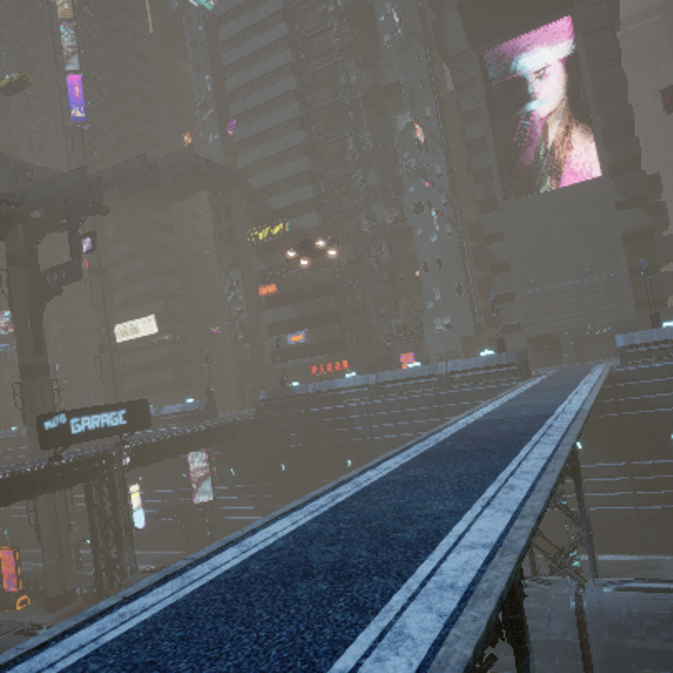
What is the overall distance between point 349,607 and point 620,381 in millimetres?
33279

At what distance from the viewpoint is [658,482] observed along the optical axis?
106ft

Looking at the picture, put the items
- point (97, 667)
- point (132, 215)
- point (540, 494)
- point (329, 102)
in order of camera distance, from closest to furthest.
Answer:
point (97, 667) → point (540, 494) → point (329, 102) → point (132, 215)

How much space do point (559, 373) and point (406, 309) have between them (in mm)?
22388

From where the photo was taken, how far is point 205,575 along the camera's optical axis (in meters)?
7.35

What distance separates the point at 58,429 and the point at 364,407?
69.8 ft

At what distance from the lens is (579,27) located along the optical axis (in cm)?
4408

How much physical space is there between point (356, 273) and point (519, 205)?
18.1 m

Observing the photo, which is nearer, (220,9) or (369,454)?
(369,454)

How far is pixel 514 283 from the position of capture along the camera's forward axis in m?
47.1

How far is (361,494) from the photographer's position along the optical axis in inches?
413

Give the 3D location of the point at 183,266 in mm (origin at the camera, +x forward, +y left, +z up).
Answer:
(73915, 20727, 9626)

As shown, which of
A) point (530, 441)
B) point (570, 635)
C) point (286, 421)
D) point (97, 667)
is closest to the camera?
point (97, 667)

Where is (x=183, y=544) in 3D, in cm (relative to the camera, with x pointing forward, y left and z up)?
(5277, 1475, -2017)

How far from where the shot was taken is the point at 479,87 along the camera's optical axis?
48535 millimetres

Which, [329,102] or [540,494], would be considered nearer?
[540,494]

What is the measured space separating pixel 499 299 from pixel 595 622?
35.0 metres

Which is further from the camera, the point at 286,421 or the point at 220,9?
the point at 220,9

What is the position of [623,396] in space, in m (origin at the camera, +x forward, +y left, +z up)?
(33.35, -18.58, -3.82)

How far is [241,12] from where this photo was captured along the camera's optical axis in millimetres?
60477

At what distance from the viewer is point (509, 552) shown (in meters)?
6.17

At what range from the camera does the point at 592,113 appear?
144 feet

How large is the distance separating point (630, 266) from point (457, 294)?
15.3 m
